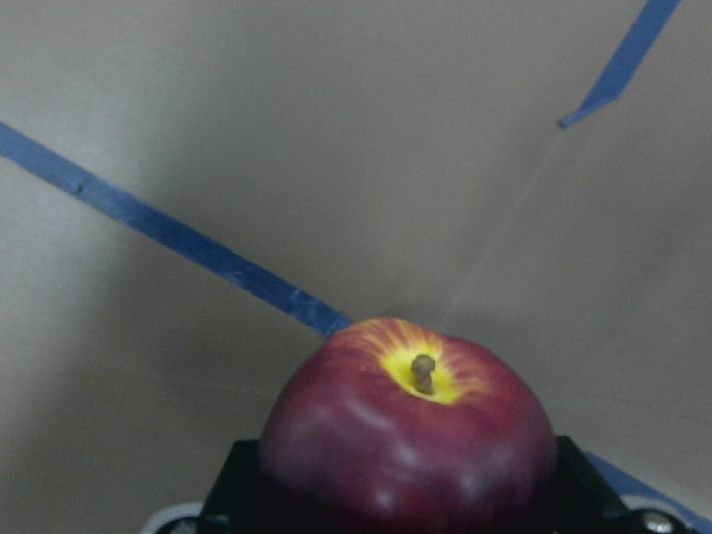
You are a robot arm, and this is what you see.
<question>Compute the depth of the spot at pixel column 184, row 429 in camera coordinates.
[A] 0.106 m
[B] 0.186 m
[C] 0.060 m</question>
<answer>B</answer>
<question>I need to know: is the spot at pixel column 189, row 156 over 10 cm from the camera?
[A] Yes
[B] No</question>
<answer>A</answer>
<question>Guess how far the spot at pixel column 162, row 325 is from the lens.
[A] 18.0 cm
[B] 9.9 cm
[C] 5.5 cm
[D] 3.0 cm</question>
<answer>A</answer>
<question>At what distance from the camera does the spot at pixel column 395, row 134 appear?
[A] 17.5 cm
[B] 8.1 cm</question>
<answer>A</answer>
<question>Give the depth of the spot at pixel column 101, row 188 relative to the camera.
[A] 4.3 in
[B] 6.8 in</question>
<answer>B</answer>
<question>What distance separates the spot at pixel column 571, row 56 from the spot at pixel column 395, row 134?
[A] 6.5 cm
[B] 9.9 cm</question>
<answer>A</answer>
